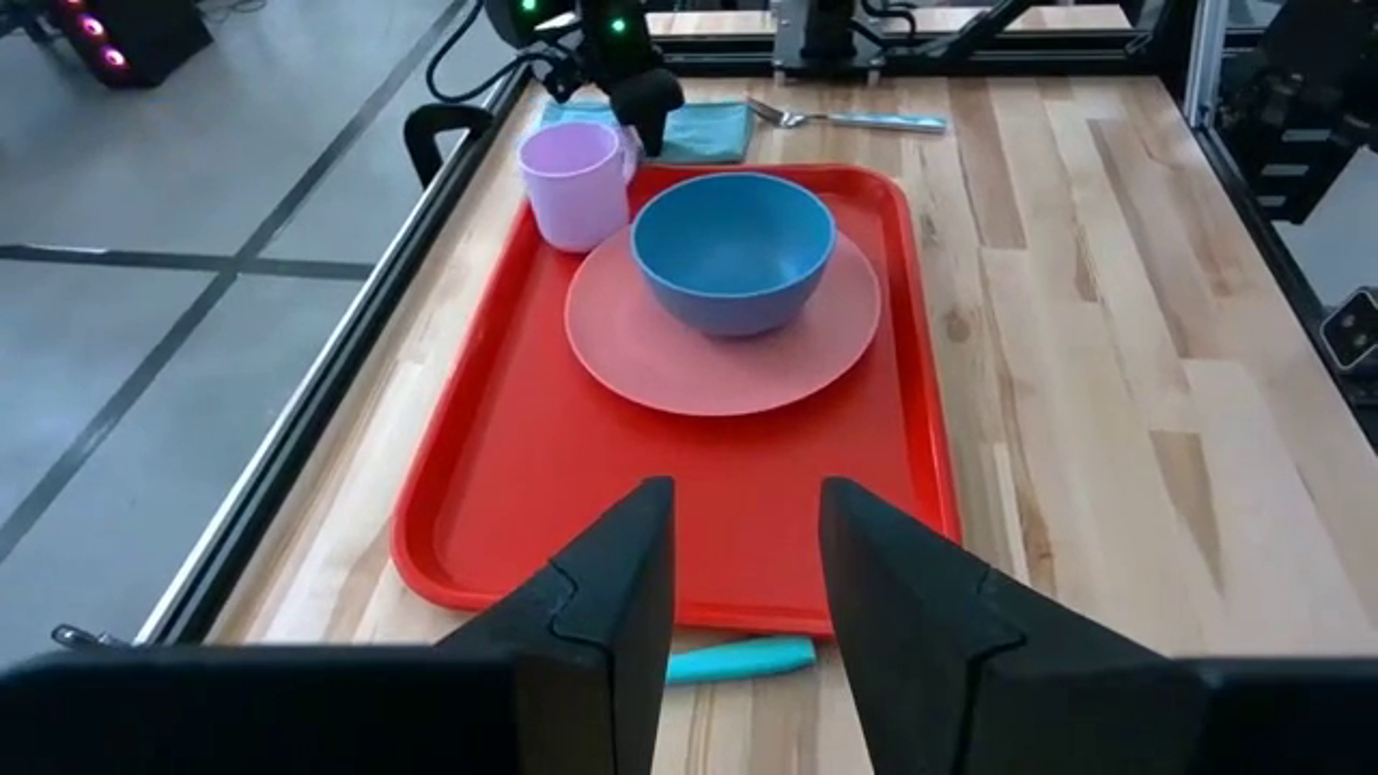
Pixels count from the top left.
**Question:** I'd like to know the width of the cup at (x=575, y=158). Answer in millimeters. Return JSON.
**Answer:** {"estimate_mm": 81}

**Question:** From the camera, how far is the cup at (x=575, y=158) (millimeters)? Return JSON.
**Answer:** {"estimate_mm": 611}

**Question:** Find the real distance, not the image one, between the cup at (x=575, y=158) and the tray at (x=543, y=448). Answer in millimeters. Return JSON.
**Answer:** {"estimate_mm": 273}

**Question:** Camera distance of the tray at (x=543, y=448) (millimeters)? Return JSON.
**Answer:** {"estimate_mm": 493}

